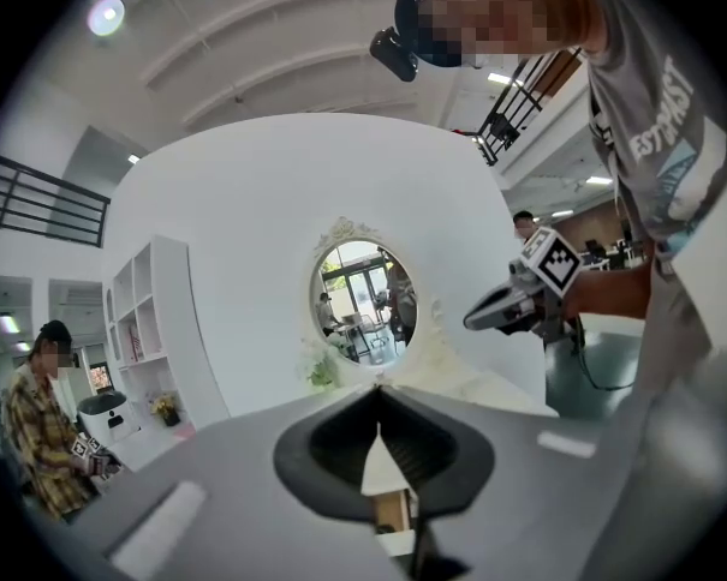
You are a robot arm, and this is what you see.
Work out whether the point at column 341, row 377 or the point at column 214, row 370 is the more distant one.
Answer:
The point at column 214, row 370.
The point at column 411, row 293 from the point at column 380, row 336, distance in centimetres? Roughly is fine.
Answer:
24 centimetres.
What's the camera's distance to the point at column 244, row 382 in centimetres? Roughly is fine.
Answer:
84 centimetres.
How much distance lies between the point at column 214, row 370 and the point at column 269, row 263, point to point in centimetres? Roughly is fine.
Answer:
75 centimetres.
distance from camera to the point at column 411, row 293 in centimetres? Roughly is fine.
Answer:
79 centimetres.
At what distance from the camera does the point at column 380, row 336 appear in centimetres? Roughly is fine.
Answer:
80 centimetres.
